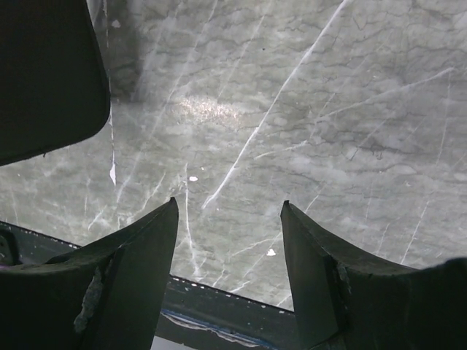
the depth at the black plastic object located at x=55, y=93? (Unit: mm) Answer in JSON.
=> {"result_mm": 186}
